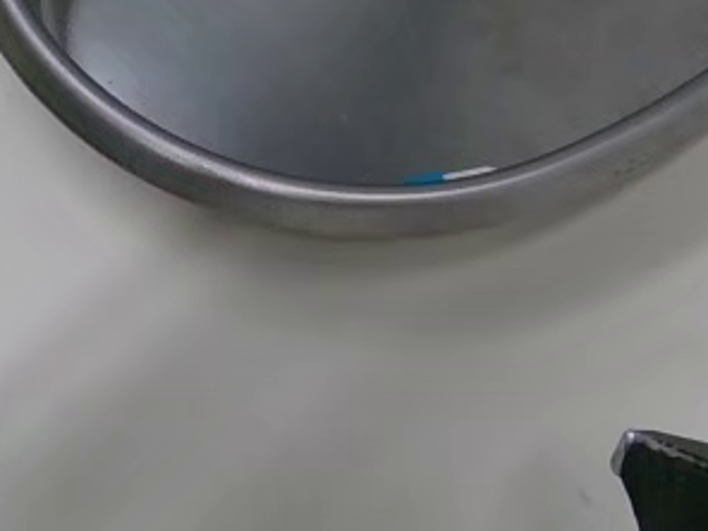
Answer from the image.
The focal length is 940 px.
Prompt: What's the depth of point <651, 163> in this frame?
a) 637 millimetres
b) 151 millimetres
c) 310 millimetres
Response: b) 151 millimetres

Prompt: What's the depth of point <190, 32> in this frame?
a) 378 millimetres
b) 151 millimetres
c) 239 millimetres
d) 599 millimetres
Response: b) 151 millimetres

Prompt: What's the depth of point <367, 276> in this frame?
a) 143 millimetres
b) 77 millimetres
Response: a) 143 millimetres

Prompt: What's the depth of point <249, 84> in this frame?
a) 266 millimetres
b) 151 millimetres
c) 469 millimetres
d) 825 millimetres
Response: b) 151 millimetres

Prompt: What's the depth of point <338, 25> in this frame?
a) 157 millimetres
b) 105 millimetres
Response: a) 157 millimetres

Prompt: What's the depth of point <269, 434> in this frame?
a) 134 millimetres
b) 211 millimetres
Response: a) 134 millimetres

